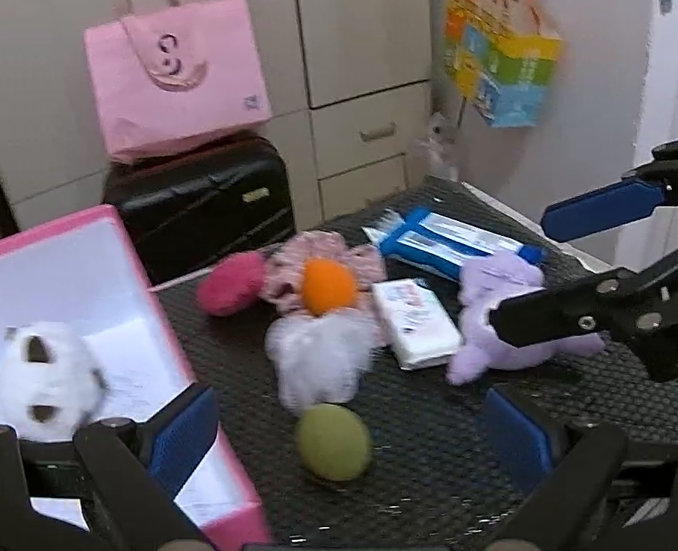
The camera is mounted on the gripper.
In camera coordinates, point 336,441 has a depth of 30 centimetres.
From the viewpoint of this photo, point 626,279 is 15 centimetres away.
Between point 274,303 and point 578,92, the distance is 76 centimetres.
In camera coordinates, point 28,194 has a depth of 101 centimetres.
The camera is separated from point 274,303 by 43 centimetres.
Of the pair point 578,92 and point 485,262, the one farther out is point 578,92.
The z-distance from the camera to point 567,507 is 7 centimetres.
